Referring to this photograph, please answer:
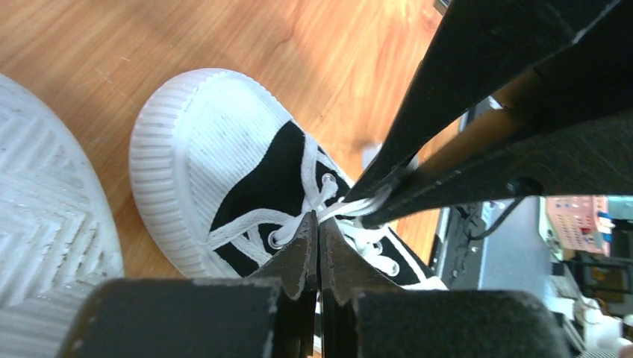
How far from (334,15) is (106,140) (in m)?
0.198

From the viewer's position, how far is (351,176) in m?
0.262

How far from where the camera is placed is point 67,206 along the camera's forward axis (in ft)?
0.329

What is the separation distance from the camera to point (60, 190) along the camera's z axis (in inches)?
3.96

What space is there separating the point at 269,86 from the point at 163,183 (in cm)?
10.7

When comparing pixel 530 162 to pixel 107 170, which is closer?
pixel 530 162

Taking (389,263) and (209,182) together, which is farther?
(389,263)

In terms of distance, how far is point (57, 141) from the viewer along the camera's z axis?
0.107 m

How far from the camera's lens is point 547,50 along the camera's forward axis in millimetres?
55

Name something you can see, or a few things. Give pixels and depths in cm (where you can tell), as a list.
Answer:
- eyelets (275, 239): 15.4 cm
- white lace (294, 223)

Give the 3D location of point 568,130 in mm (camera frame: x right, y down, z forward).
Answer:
(51, -11, 67)

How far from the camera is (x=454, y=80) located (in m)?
0.080

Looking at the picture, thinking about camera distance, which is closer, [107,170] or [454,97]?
[454,97]

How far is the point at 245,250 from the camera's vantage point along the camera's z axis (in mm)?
143

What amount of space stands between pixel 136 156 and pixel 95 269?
0.167ft

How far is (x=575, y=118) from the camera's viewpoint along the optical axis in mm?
68

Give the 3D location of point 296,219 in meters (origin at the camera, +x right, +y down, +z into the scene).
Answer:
(-0.013, 0.018, 0.158)

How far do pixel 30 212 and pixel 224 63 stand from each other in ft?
0.418
